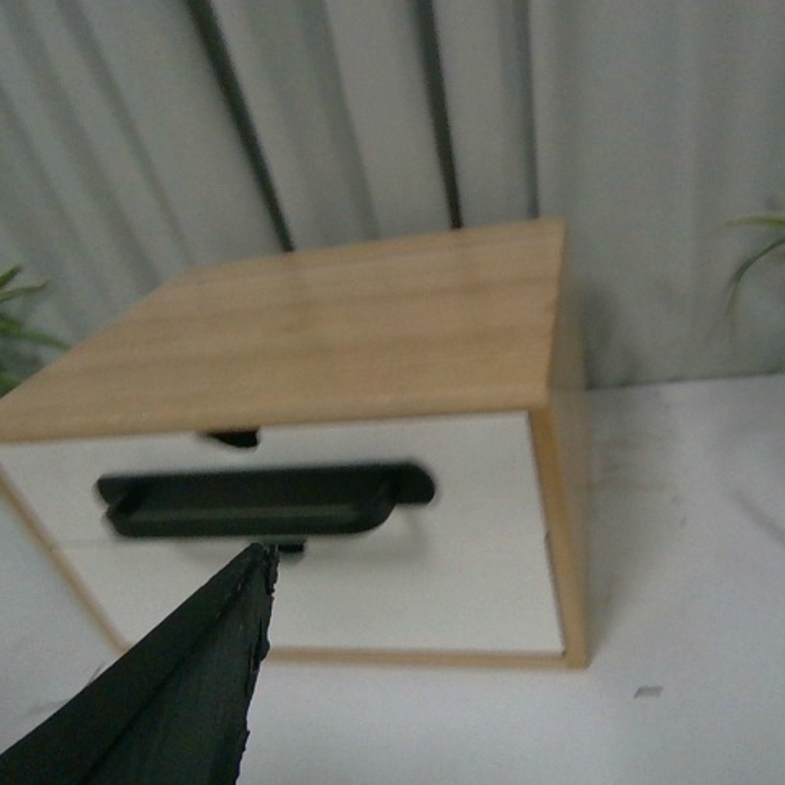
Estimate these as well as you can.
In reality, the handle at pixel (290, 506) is 3.7 centimetres wide.
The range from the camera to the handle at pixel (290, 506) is 33.3 centimetres.
